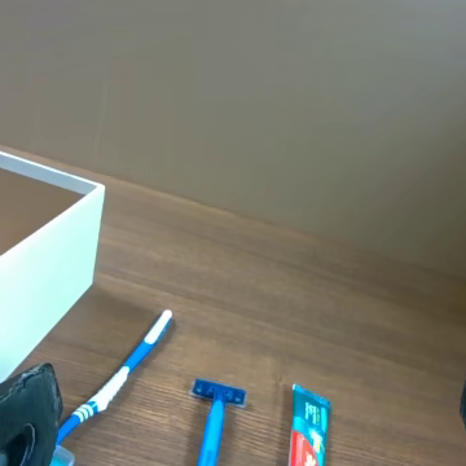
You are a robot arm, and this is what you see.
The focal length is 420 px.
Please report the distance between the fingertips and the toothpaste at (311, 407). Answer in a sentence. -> From the fingertips, the distance to the toothpaste at (311, 407) comes to 25.6 cm.
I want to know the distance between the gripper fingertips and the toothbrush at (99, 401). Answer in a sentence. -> The distance separating the toothbrush at (99, 401) from the fingertips is 22.6 cm.
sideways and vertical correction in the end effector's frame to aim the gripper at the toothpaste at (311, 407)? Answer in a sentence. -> The alignment correction needed for the toothpaste at (311, 407) in the gripper's frame is 3.0 cm right and 18.9 cm down.
